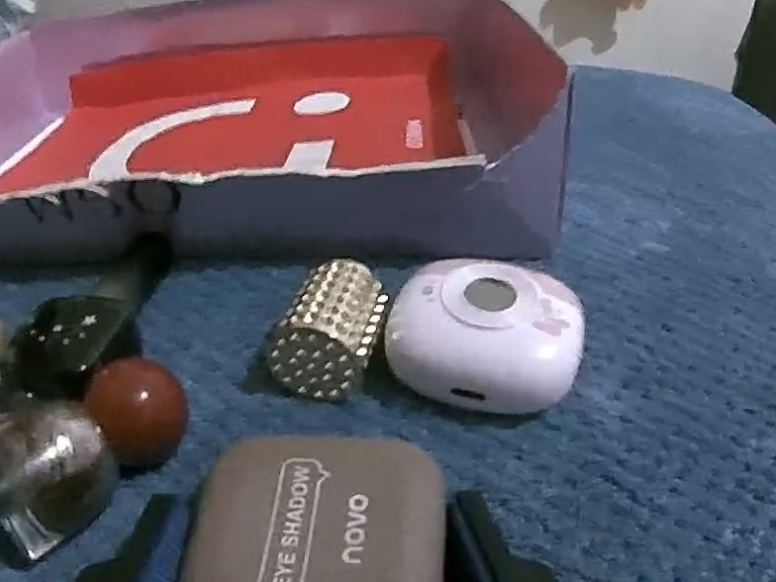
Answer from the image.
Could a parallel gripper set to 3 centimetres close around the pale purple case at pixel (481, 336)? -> No.
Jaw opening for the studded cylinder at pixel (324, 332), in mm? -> I'd estimate 23 millimetres.
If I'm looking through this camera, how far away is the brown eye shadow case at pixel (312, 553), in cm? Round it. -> Its depth is about 10 centimetres.
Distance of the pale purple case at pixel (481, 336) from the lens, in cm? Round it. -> Estimated at 14 centimetres.
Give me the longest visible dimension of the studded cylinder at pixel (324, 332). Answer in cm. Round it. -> I'd put the studded cylinder at pixel (324, 332) at 4 centimetres.
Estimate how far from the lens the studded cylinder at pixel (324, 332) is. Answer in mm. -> 148 millimetres.
